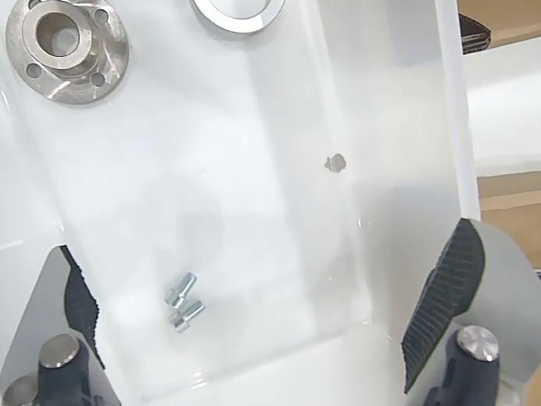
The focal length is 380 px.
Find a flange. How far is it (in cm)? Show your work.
Position in the image: (94, 70)
Edges: (26, 84), (108, 2)
Span in the image = sqrt((108 - 26)^2 + (84 - 2)^2) = 116 px
Real span: about 5.9 cm
Distance from the camera = focal length * real span / span in the image = 380 * 5.9 / 116 = 19.3 cm
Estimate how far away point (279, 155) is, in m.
0.232
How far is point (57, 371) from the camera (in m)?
0.076
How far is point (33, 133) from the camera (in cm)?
20.2
